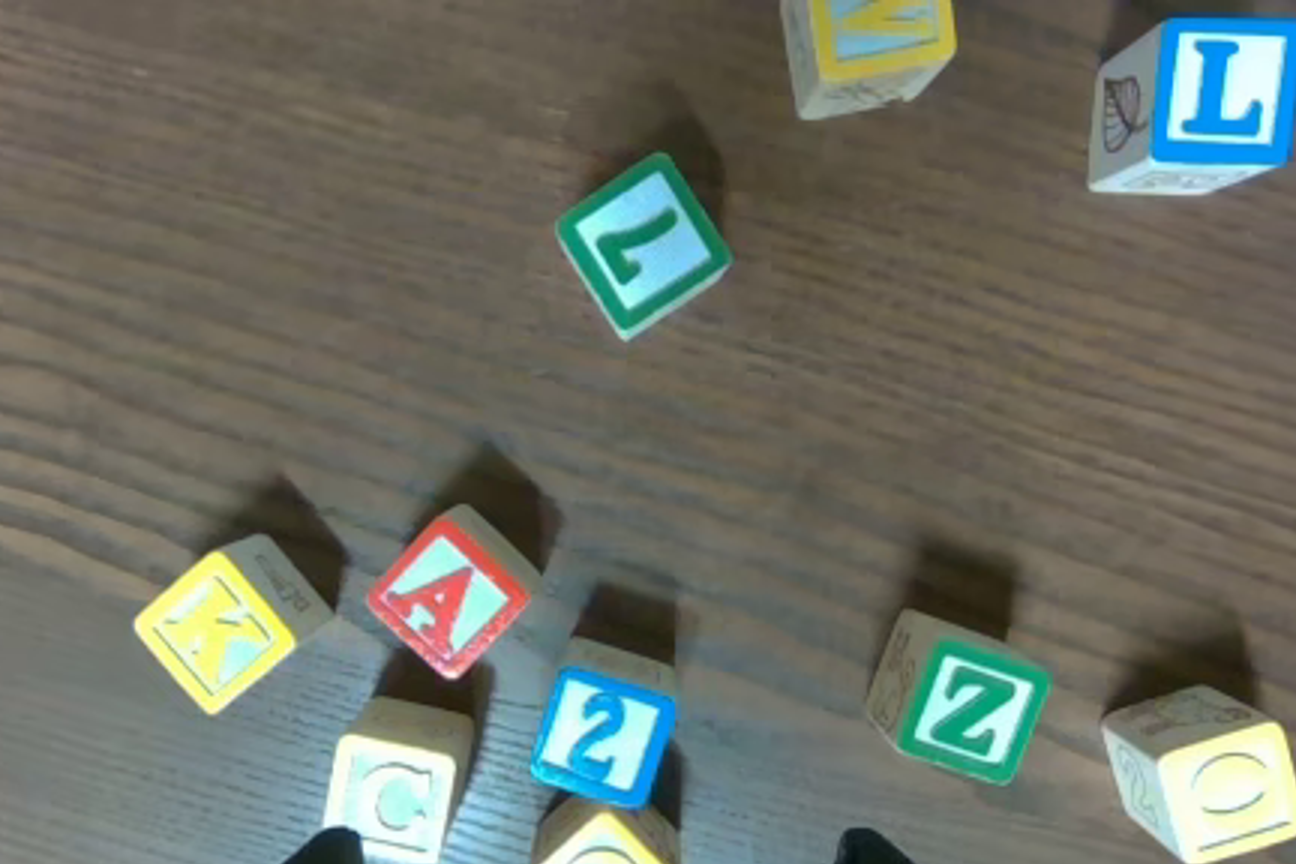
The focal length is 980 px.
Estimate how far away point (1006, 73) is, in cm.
23.7
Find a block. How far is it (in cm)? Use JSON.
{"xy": [1195, 100], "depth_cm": 20.8}
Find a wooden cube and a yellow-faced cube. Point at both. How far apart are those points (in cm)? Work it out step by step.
Wooden cube: pixel (1195, 748), depth ≈ 22.8 cm
Yellow-faced cube: pixel (403, 754), depth ≈ 23.6 cm
Gap across the image ≈ 18.8 cm
Depth gap = 23.6 - 22.8 = 0.8 cm
Straight-line distance = √(gap across the image² + depth gap²) = √(18.8² + 0.8²) = 18.8 cm
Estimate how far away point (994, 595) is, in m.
0.255
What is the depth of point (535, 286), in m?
0.249
